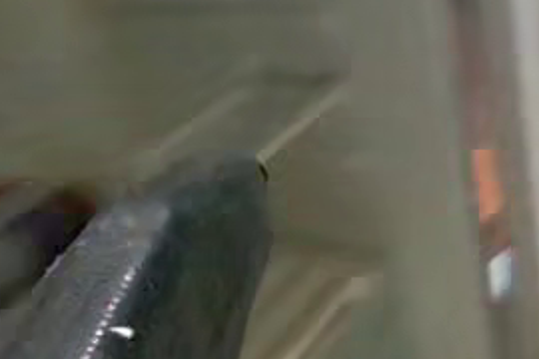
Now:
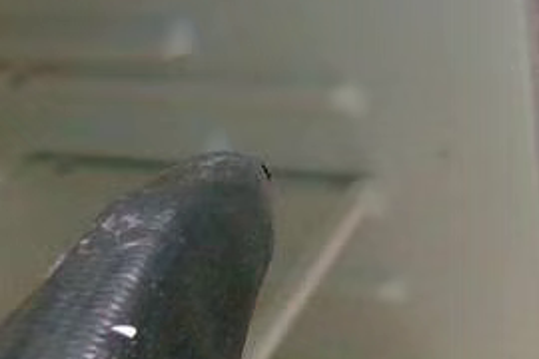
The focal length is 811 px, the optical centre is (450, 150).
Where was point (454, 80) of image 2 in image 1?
[388, 7]
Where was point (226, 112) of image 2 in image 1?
[250, 35]
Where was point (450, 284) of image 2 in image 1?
[393, 159]
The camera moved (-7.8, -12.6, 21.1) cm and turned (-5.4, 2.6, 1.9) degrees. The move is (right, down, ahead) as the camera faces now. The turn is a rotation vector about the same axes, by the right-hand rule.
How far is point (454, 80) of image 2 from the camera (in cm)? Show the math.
In image 1: (388, 7)
Lens distortion: small
With the camera's turn undone = (388, 7) rotated by (5.4, -2.6, -1.9) degrees = (343, -71)
Shift in y = -71 − 80 = -151 px
Pixels from centre = -71 − 150 = -221 px
Depth = (focal length × move down − pixels from centre × move ahead) / shift = (811 × (-12.6) − (-221) × 21.1) / (-151) = (-10218.6 − (-4663.1)) / (-151) = -5555.5 / (-151) = 36.8 cm
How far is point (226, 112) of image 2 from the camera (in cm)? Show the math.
In image 1: (250, 35)
Lens distortion: small
With the camera's turn undone = (250, 35) rotated by (5.4, -2.6, -1.9) degrees = (201, -39)
Shift in y = -39 − 112 = -151 px
Pixels from centre = -39 − 150 = -189 px
Depth = (focal length × move down − pixels from centre × move ahead) / shift = (811 × (-12.6) − (-189) × 21.1) / (-151) = (-10218.6 − (-3987.9)) / (-151) = -6230.7 / (-151) = 41.3 cm
